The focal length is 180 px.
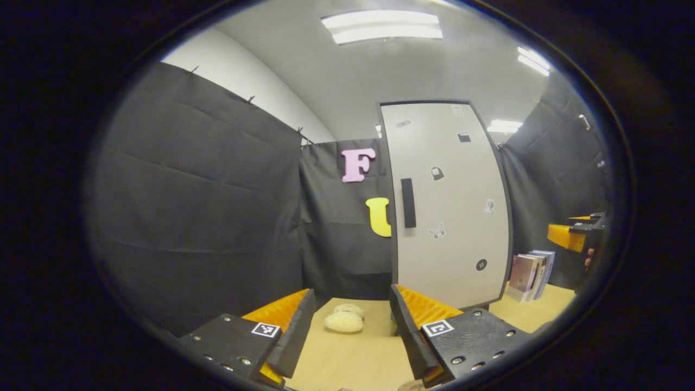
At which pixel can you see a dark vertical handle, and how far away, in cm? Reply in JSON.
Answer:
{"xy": [408, 202], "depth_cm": 47.2}

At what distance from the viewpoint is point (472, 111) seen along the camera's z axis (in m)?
0.453

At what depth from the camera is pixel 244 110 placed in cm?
88.5

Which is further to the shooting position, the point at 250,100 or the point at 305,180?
the point at 305,180

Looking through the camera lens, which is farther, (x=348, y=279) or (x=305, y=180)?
(x=305, y=180)

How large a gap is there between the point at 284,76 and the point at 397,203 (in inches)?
99.80

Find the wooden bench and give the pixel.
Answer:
(353, 358)

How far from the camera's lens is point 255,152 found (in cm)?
99.2

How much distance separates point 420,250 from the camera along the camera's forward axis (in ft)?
1.467

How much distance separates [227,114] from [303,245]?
1149mm

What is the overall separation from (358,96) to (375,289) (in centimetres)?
283.9

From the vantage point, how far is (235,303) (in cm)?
60.3

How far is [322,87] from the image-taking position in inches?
81.41

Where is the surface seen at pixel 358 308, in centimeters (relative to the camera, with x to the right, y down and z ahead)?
(4.7, 55.9, 62.7)

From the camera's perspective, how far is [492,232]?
1.215 ft

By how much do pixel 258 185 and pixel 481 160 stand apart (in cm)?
114.1

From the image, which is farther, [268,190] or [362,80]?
[362,80]

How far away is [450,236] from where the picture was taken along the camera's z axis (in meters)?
0.426

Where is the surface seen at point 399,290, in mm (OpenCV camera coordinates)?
(44, 88, 123)
